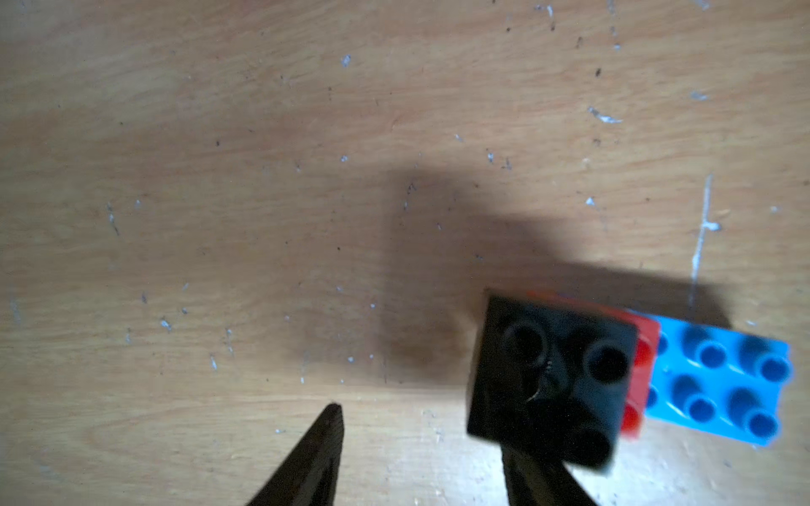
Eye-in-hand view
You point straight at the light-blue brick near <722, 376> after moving 9.8 centimeters right and 1.5 centimeters up.
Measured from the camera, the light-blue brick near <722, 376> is 9.0 centimeters away.
